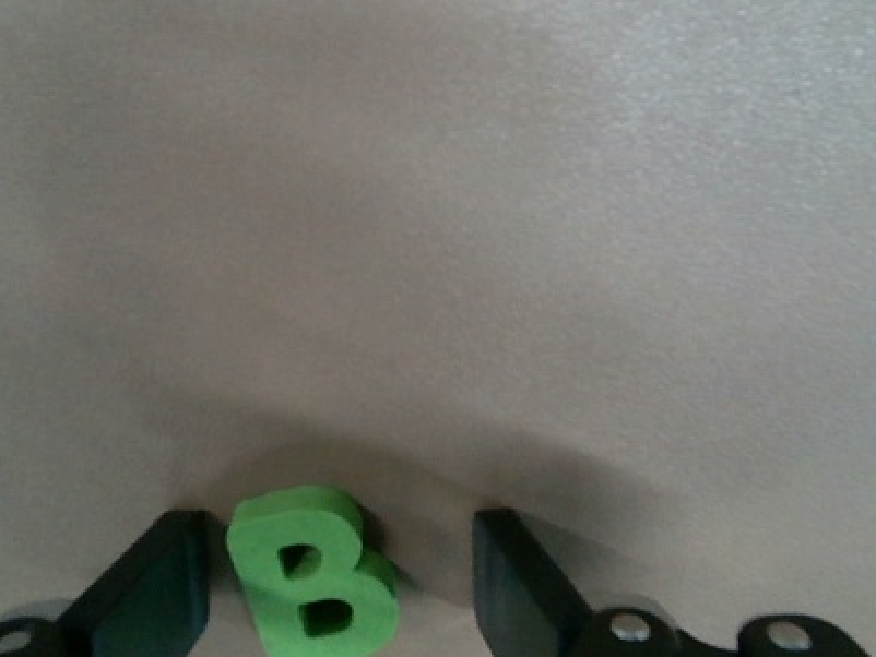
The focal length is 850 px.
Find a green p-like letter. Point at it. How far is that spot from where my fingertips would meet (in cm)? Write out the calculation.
Where the fingertips would meet: pixel (342, 540), depth: about 16.4 cm
Green p-like letter: pixel (322, 601), depth: about 15.0 cm
Forward = object depth - fingertip depth = 15.0 - 16.4 = -1.4 cm
Right of the fingertips: about -0.3 cm
Down from the fingertips: about 0.6 cm
Distance = sqrt(forward^2 + right^2 + down^2) = sqrt((-1.4)^2 + (-0.3)^2 + 0.6^2) = 1.6 cm
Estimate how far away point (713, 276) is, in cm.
13.6
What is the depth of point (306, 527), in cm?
14.0
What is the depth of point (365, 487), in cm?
14.6
